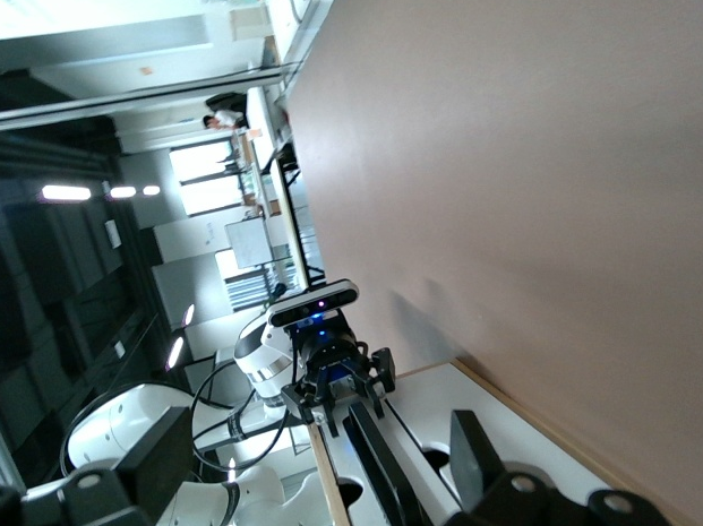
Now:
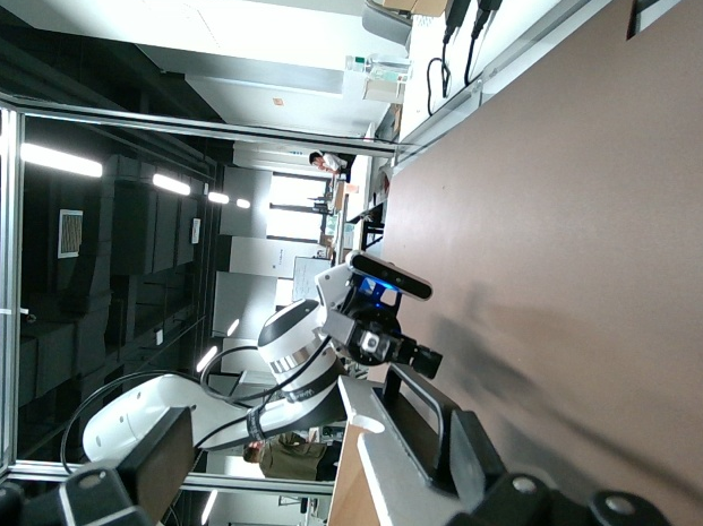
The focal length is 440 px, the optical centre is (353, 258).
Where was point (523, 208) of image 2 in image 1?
[396, 65]
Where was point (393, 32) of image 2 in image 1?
out of view
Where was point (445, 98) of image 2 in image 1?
[307, 0]
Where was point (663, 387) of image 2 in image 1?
[518, 143]
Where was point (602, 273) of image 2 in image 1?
[462, 83]
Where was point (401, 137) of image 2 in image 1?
[281, 59]
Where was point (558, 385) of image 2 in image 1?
[460, 191]
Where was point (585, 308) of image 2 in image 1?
[460, 118]
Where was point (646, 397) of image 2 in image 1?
[511, 157]
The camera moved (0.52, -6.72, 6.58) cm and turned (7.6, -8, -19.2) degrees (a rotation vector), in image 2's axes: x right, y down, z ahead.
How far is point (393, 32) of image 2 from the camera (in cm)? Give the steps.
Match in image 1: out of view, so can't triangulate
Depth ≈ 144.6 cm
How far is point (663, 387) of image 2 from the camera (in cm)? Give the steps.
Match in image 1: (518, 143)
Lens distortion: small
Corrected for the turn = (518, 143) rotated by (-7.6, 8, 19.2) degrees = (609, 271)
Parallax in y = 271 − 387 = -116 px
Pixels from centre = 271 − 258 = 13 px
Depth = (focal length × move down − pixels from centre × move ahead) ÷ parallax = (440 × (-6.72) − 13 × 6.58) ÷ (-116) = (-2956.8 − 85.54) ÷ (-116) = -3042.34 ÷ (-116) = 26.2 cm
